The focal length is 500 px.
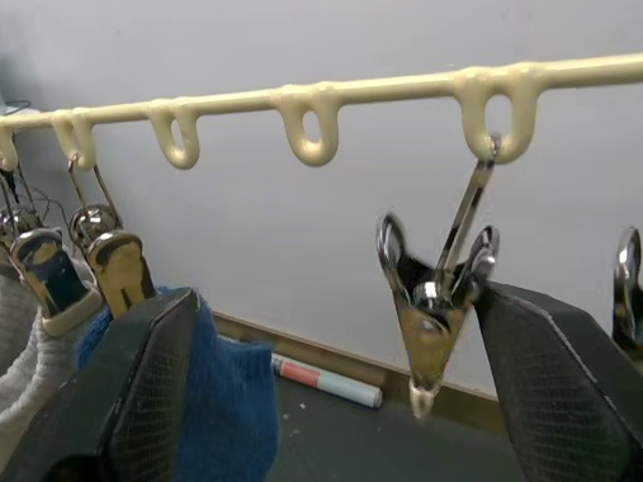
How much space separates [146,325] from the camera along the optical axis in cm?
7.7

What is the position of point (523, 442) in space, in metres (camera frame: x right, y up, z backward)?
(0.033, -0.033, -0.083)

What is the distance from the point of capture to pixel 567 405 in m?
0.071

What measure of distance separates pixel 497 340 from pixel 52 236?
0.538 feet

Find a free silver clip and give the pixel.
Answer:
(436,313)

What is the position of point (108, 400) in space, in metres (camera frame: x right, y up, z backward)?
(-0.028, -0.021, -0.062)

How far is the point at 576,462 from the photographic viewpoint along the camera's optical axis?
6.9cm

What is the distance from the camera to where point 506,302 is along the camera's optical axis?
0.093 metres

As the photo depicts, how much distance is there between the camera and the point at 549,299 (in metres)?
0.087

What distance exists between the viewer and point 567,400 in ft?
0.234

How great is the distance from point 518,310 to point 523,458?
0.081ft

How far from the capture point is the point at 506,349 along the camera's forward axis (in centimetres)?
9.2

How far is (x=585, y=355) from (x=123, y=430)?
0.064m

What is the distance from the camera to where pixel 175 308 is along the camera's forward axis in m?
0.087

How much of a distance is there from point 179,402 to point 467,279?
0.208ft
